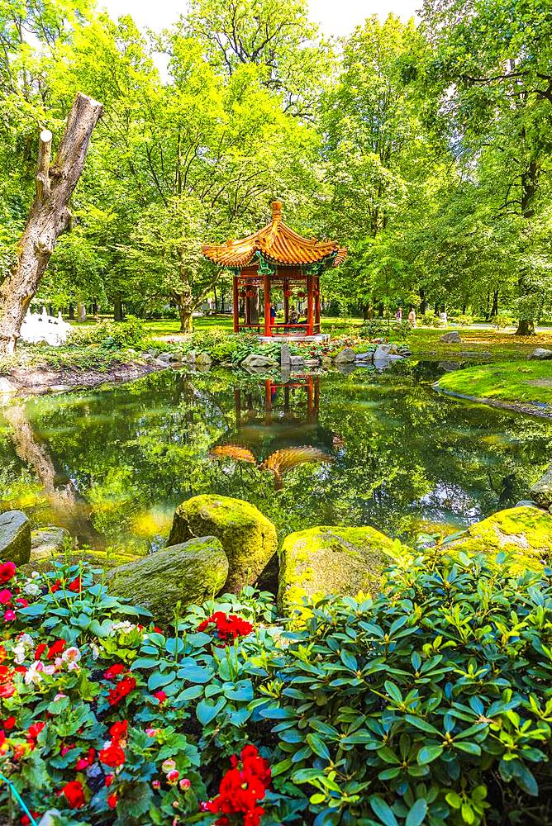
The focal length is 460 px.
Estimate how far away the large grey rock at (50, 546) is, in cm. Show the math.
Edge pixels: (31, 540), (71, 540)
Real size ≈ 32.1 cm
Apparent size = 71 - 31 = 40 px
Depth = focal length · real size / apparent size = 460 · 32.1 / 40 = 369.1 cm
